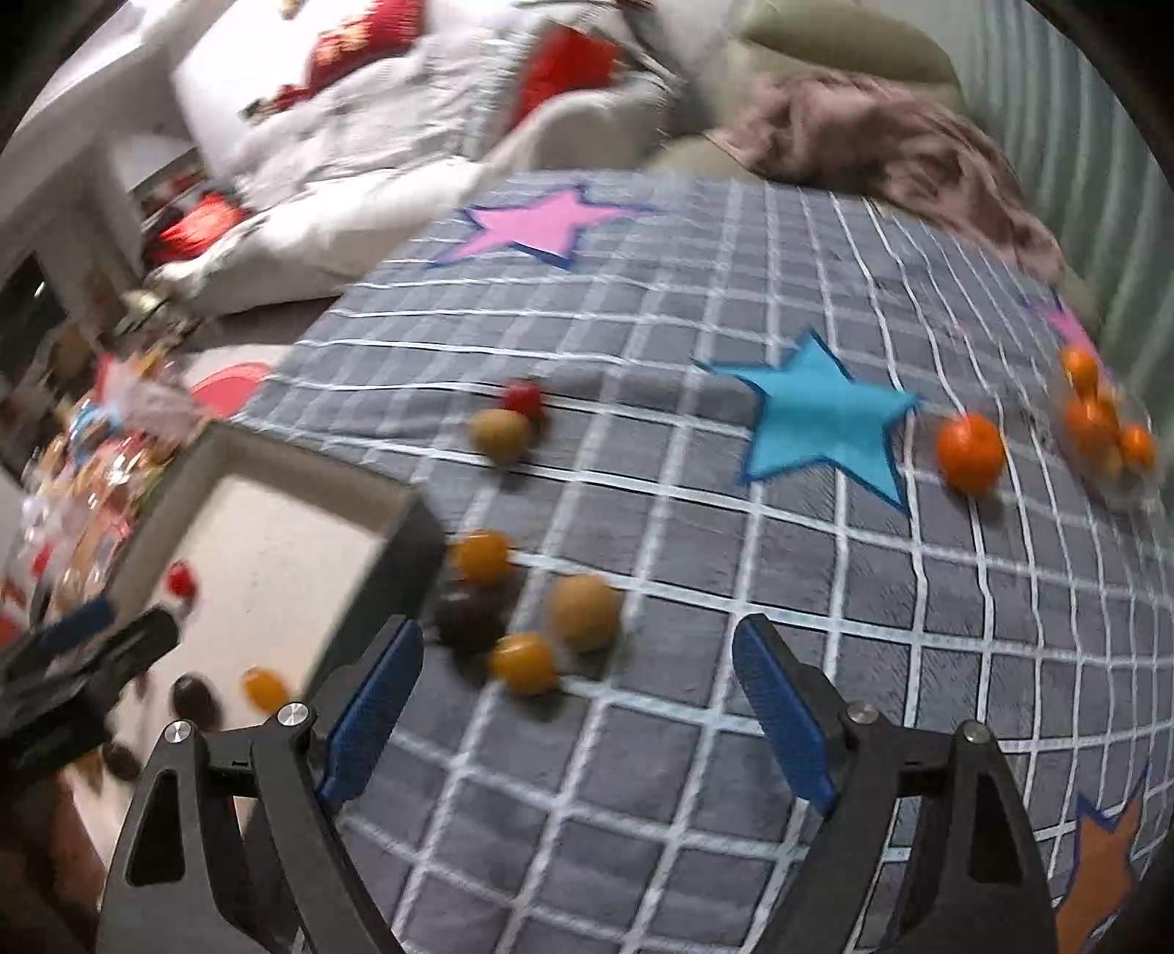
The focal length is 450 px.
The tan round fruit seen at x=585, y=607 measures 1.0 inches across.
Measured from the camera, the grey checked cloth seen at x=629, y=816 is 4.8 inches away.
